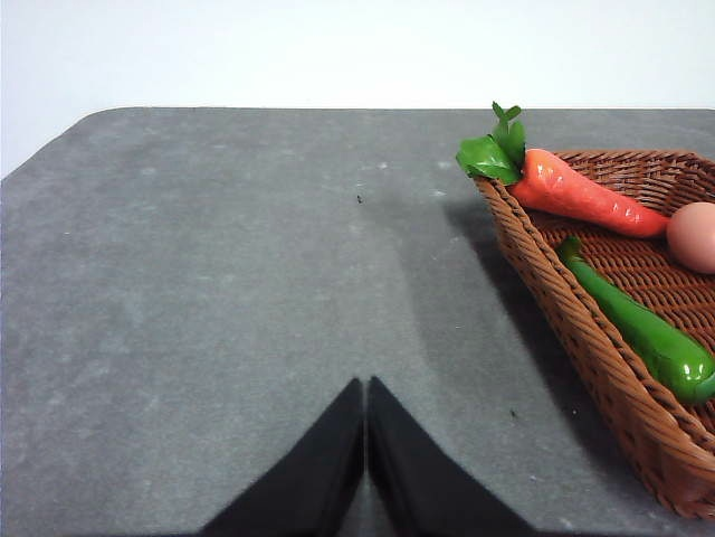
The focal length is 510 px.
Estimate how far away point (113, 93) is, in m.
0.70
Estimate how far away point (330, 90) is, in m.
0.71
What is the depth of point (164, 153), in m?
0.57
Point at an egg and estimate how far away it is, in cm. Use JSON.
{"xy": [690, 226], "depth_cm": 34.9}
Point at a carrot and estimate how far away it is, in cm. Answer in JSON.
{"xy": [537, 178], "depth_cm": 36.3}
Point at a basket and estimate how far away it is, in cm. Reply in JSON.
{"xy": [666, 436], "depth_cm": 18.6}
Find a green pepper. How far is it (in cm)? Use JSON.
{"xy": [678, 363], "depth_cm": 24.6}
